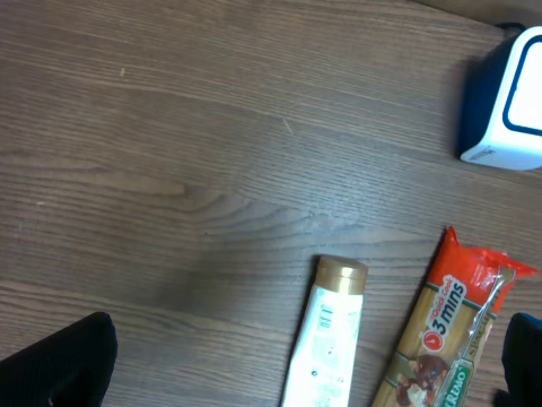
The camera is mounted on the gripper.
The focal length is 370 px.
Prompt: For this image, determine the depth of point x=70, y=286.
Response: 368 millimetres

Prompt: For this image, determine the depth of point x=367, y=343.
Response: 376 millimetres

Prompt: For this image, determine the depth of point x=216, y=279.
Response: 373 millimetres

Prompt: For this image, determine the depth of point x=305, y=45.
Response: 389 millimetres

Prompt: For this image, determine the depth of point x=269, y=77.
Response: 386 millimetres

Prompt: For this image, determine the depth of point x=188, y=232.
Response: 375 millimetres

